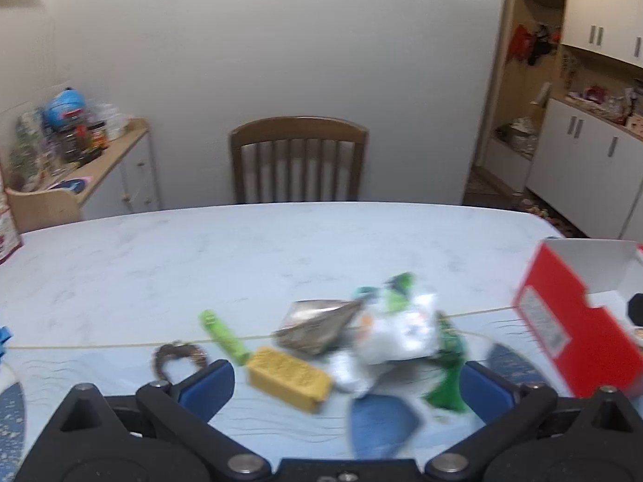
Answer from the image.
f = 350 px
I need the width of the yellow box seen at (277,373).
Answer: 41 mm wide.
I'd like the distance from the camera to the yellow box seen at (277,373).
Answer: 297 mm, roughly.
